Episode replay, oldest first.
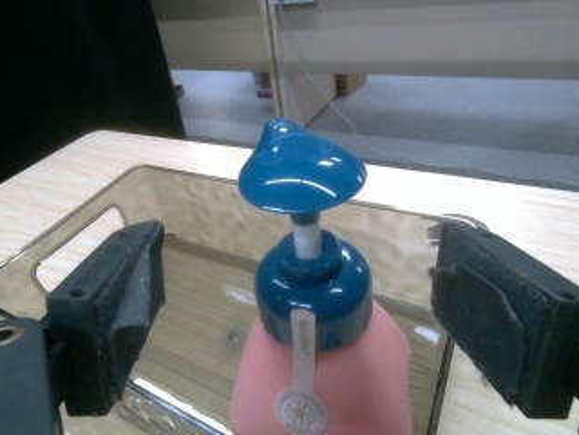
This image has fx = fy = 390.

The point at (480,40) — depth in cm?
129.6

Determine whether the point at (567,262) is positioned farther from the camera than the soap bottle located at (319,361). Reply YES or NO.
YES.

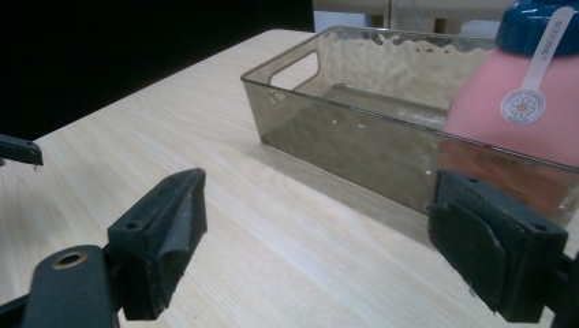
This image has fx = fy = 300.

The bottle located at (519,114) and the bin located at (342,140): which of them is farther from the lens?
bin

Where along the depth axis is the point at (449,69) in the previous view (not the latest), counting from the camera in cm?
137.9

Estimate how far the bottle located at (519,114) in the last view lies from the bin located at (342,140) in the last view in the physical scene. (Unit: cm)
11.3

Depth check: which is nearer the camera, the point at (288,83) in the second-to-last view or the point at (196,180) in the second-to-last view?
point at (196,180) in the second-to-last view

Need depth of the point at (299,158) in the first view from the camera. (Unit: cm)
10.2

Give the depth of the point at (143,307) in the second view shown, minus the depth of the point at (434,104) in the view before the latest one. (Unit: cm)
-189.1

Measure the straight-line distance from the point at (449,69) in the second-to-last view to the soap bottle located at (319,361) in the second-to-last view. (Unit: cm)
147.1

